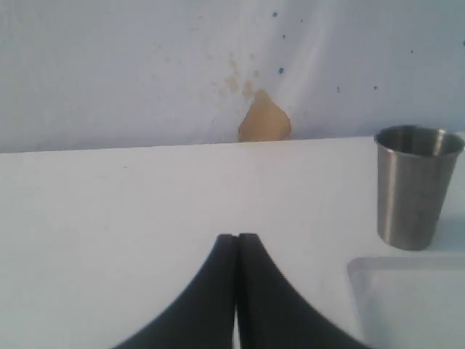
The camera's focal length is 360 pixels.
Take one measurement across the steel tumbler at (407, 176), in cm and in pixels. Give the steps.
Real size: about 14.2 cm
Endpoints: (385, 241), (424, 127)
Apparent size = sqrt((424 - 385)^2 + (241 - 127)^2) = 120 px
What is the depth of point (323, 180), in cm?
57.8
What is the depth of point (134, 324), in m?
0.34
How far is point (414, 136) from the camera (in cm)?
42.9
